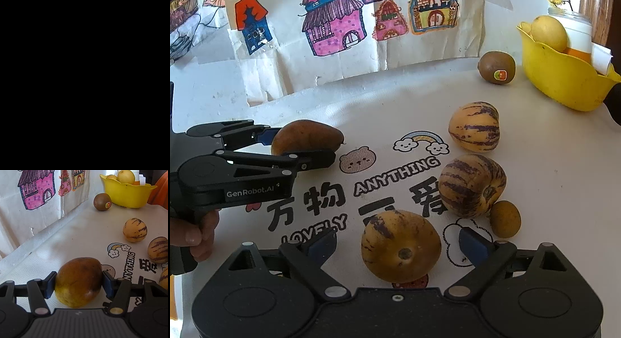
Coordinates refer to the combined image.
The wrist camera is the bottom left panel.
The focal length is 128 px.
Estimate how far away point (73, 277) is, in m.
0.12
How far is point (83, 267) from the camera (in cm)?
12.7
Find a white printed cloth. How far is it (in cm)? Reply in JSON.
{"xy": [78, 234], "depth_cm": 27.8}
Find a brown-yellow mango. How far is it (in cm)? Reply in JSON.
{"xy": [79, 273], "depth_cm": 12.1}
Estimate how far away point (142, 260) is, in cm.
21.5
